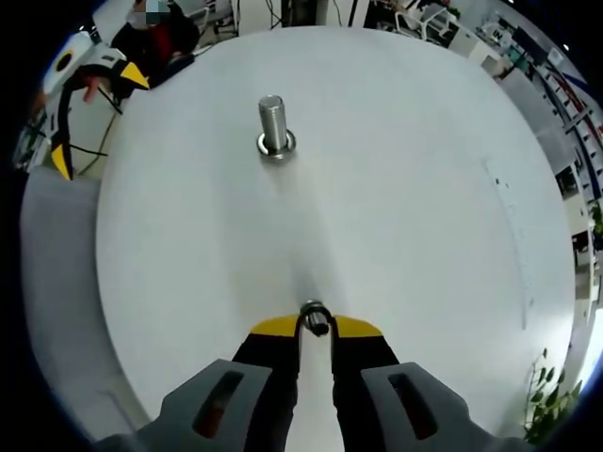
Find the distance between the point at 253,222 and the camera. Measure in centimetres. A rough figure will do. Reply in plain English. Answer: The z-distance from the camera to the point at 253,222 is 17 cm.
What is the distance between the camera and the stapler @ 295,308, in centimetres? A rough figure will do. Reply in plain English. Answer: This photo doesn't show any stapler.
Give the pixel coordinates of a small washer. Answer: 316,319
